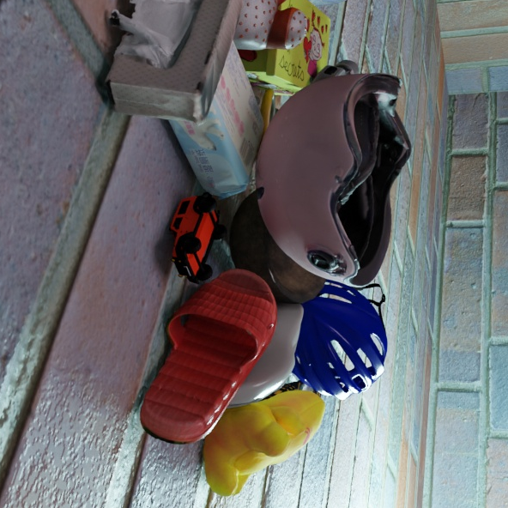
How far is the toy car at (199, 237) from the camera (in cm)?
83.2
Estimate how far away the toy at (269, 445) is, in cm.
97.0
